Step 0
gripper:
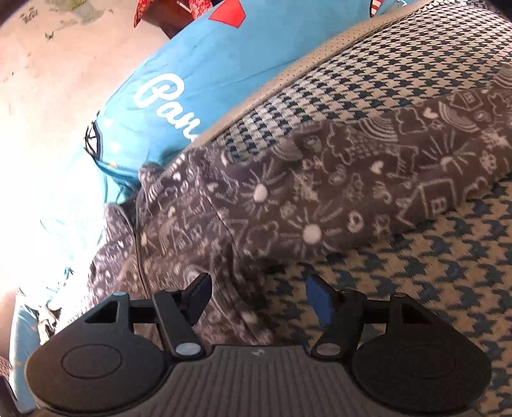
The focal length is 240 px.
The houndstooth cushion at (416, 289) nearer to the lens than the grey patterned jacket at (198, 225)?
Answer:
Yep.
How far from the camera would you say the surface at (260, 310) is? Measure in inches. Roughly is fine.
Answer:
Roughly 8 inches.
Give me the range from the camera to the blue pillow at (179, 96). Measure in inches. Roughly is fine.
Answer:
Roughly 13 inches.
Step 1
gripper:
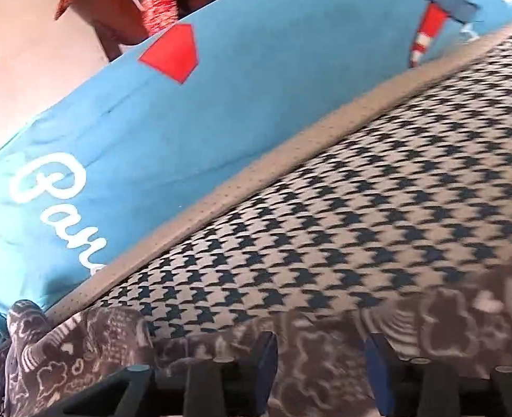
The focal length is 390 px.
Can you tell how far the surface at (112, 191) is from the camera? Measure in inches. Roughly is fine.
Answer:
Roughly 14 inches.
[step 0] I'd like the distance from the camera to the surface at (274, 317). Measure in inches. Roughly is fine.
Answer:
Roughly 7 inches.
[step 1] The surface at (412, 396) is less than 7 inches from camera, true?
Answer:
Yep.
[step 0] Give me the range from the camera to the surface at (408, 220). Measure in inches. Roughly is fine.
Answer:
Roughly 6 inches.
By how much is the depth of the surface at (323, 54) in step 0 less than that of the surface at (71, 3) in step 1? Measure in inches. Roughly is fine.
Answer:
31 inches.
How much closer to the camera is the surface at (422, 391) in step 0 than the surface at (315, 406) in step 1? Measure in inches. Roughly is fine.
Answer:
6 inches.
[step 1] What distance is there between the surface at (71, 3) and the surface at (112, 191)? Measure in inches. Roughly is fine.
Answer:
Roughly 43 inches.
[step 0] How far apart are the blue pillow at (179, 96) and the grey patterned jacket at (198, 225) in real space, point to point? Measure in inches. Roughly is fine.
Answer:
Roughly 9 inches.
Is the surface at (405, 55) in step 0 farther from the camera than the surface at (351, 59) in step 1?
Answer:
Nope.
